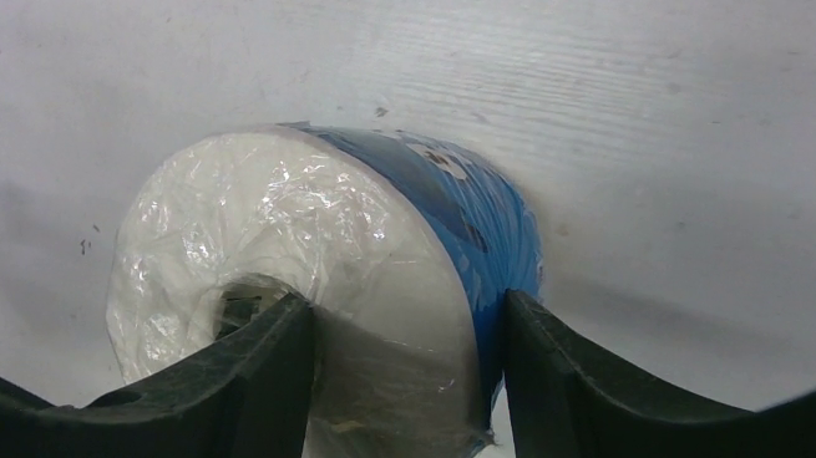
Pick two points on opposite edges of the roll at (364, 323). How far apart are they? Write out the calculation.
Physical size ≈ 9.9 cm
Endpoints: (175, 155), (486, 431)
Size in the image = √((486 − 175)² + (431 − 155)²) = 416 px
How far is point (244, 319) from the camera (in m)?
0.130
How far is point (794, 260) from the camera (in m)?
0.195
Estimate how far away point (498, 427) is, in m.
0.241
